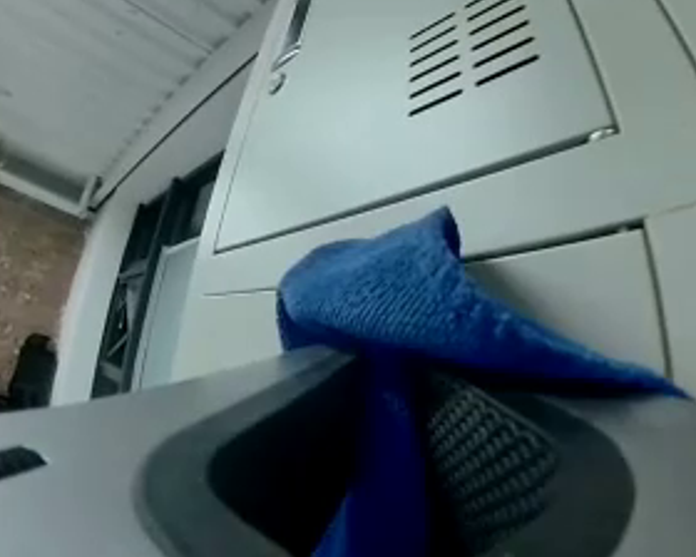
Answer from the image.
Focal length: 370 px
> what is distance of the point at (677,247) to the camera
7.9 cm.
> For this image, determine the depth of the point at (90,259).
346.4 cm.
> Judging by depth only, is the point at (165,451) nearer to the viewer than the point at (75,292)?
Yes.
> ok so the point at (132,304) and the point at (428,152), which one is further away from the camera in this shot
The point at (132,304).
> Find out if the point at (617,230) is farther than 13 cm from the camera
No.
